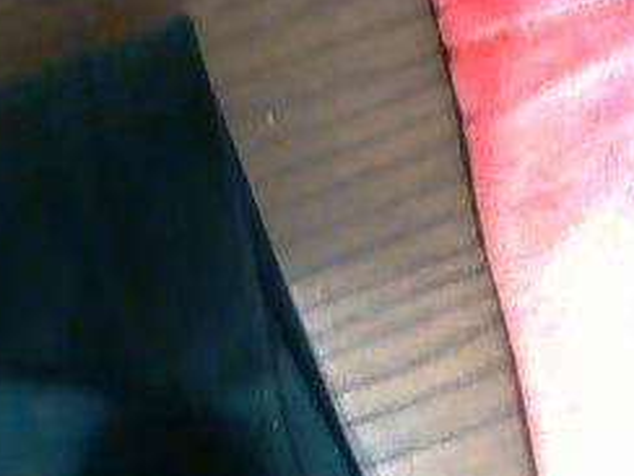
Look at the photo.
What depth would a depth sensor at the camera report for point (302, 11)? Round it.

~13 centimeters.

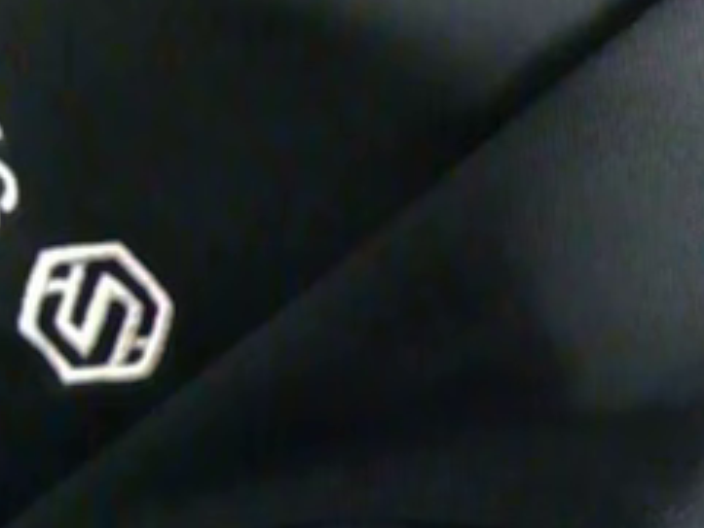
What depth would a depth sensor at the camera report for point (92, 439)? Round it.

~15 centimeters.

